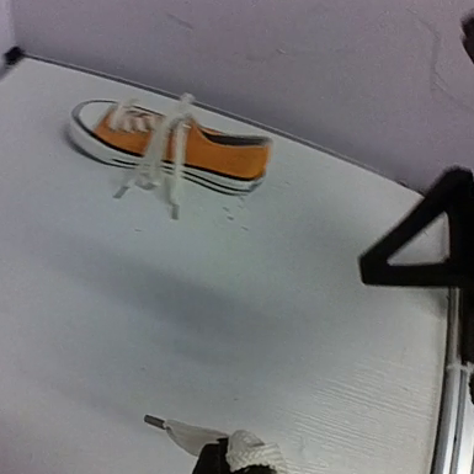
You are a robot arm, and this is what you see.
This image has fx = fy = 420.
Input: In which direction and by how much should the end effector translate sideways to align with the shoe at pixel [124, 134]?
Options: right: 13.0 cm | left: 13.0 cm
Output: left: 13.0 cm
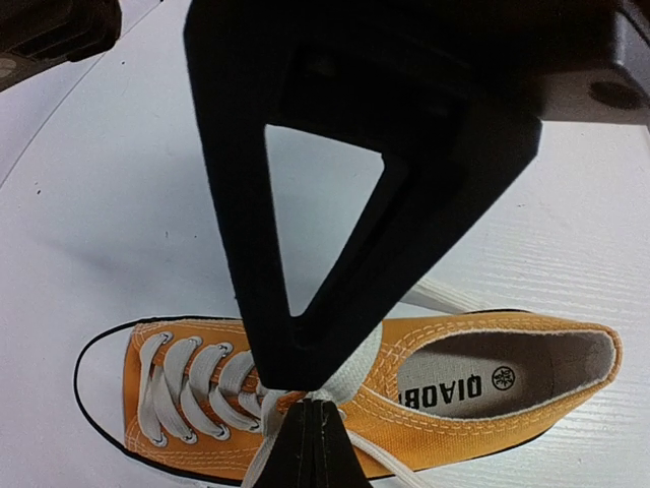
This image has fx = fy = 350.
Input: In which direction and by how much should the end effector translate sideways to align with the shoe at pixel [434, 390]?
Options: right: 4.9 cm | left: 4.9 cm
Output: right: 4.9 cm
